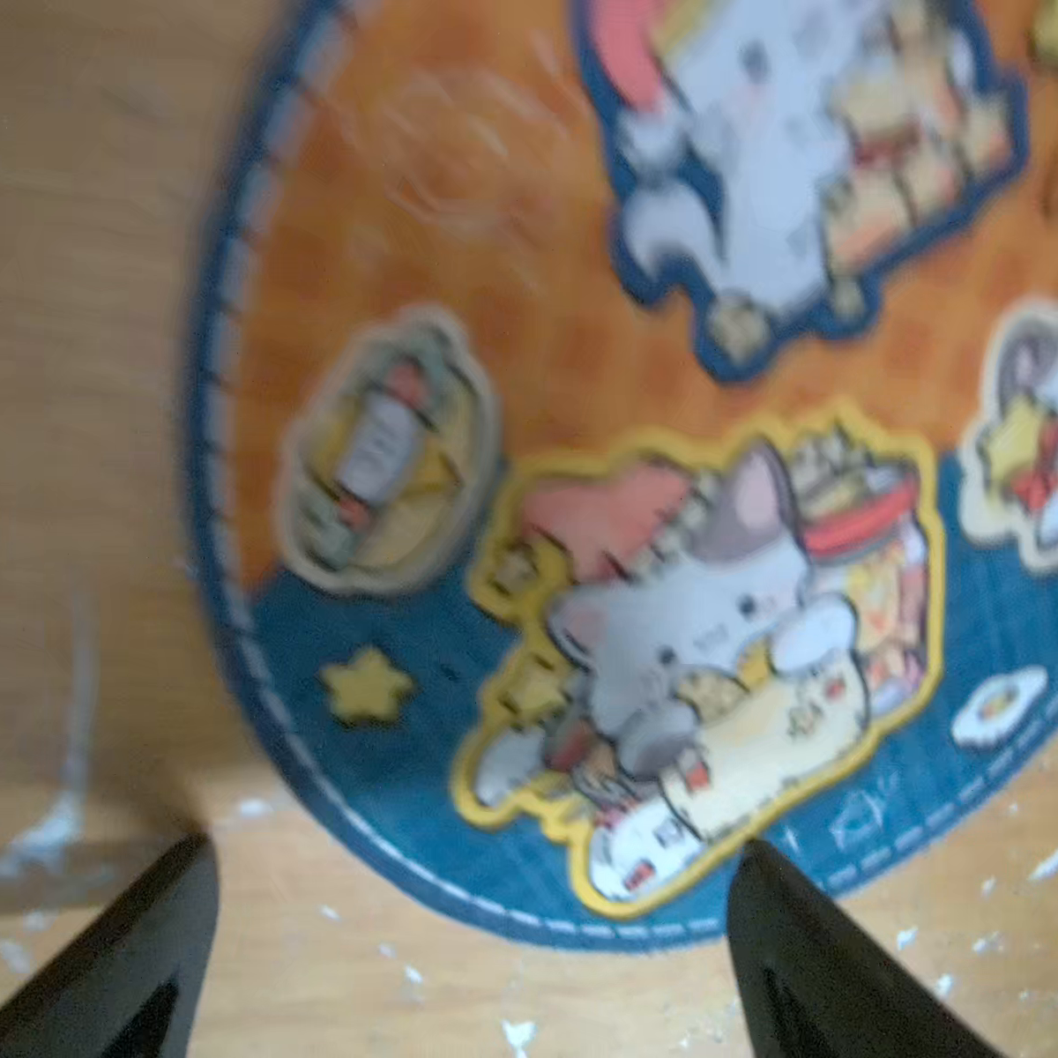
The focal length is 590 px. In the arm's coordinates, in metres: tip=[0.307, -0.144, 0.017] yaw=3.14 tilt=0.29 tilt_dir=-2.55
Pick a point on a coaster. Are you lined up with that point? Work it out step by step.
Coaster: pixel (736, 551)
Where the gripper would land: (435, 823)
Gap right in the picture ≈ 0.049 m
Gap up in the picture ≈ 0.044 m
Picture right, in the arm's axes = (cos(yaw), sin(yaw)) = (cos(3.14), sin(3.14)) = (-1.000, 0.002)
Picture up, in the arm's axes = (-sin(yaw), cos(yaw)) = (-0.002, -1.000)
Move = gap right * picture right + gap up * picture up = 0.049 * (-1.000, 0.002) + 0.044 * (-0.002, -1.000) = (-0.049, -0.044) m
Goal = tip + move = (0.307, -0.144) + (-0.049, -0.044) = (0.258, -0.188) m
Distance to move = sqrt((-0.049)^2 + (-0.044)^2) = 0.066 m
Lined up (within 0.02 m)? 0.066 >= 0.02, so no
